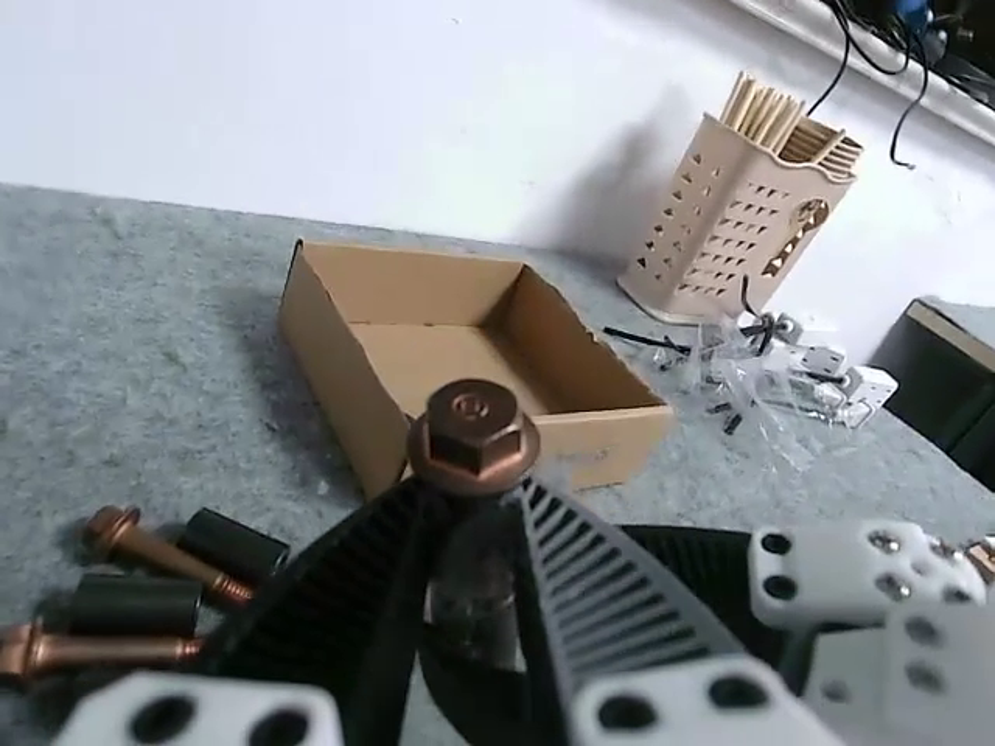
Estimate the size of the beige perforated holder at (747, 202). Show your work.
Real size ≈ 15.2 cm
Edge pixels: (685, 322), (775, 155)
Apparent size = sqrt((775 - 685)^2 + (322 - 155)^2) = 190 px
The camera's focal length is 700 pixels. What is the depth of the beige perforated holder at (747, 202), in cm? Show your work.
Depth = focal length * real size / apparent size = 700 * 15.2 / 190 = 56.0 cm
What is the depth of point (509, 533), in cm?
11.1
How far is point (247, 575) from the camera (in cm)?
23.2
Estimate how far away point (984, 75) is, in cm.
75.5
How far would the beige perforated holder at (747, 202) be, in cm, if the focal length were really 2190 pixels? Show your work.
Depth = focal length * real size / apparent size = 2190 * 15.2 / 190 = 175.2 cm
